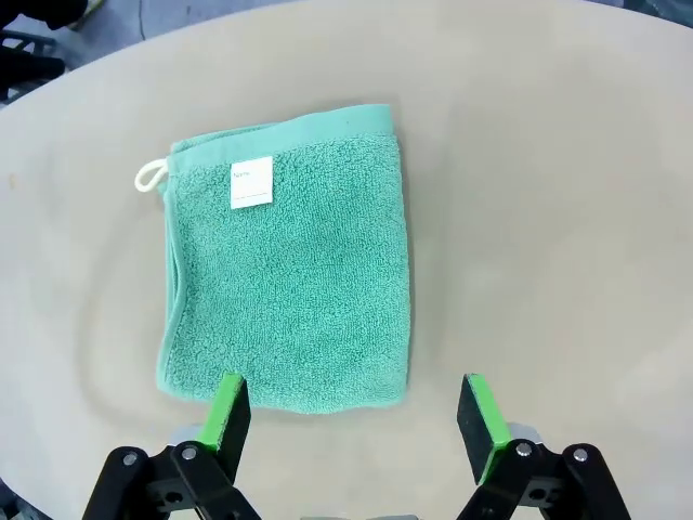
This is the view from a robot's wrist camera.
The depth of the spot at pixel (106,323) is 316 mm.
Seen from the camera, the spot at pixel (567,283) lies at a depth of 231 mm.
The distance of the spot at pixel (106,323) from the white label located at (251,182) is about 204 mm.
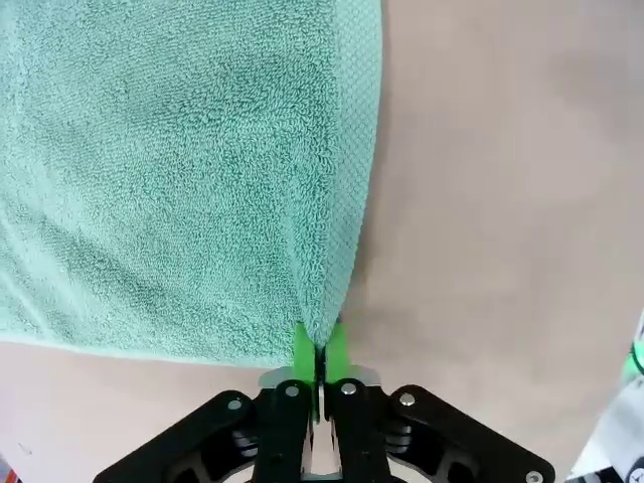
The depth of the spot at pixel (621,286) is 136 mm.
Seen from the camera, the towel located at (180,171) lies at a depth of 134 mm.
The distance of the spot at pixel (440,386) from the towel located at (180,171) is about 151 mm.
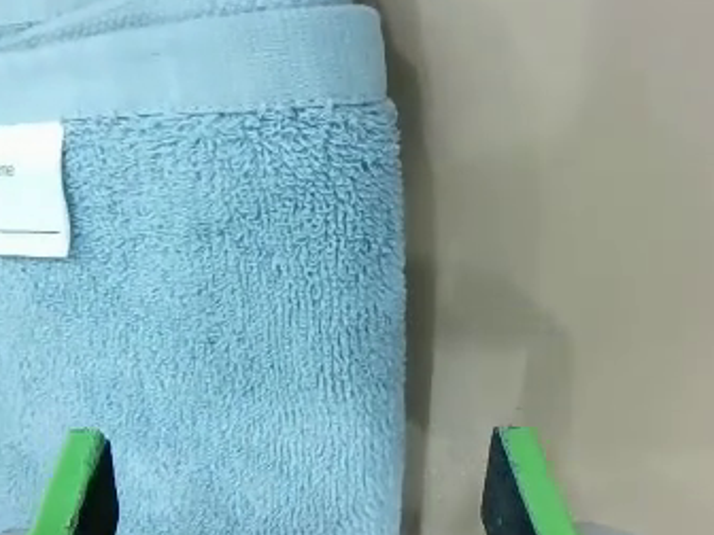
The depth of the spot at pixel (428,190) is 164 mm.
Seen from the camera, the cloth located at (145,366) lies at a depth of 181 mm.
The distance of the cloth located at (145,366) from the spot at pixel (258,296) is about 39 mm.
